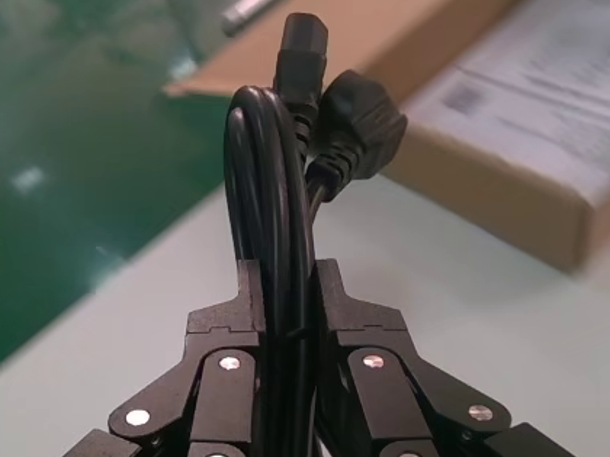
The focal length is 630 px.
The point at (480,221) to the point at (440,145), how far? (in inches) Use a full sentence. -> Measured point to point, the point at (480,221) and the point at (440,145) are 2.1 inches apart.
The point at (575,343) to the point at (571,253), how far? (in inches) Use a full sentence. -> Measured point to point, the point at (575,343) and the point at (571,253) are 1.7 inches apart.
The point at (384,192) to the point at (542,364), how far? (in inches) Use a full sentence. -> Measured point to point, the point at (384,192) and the point at (542,364) are 5.8 inches apart.
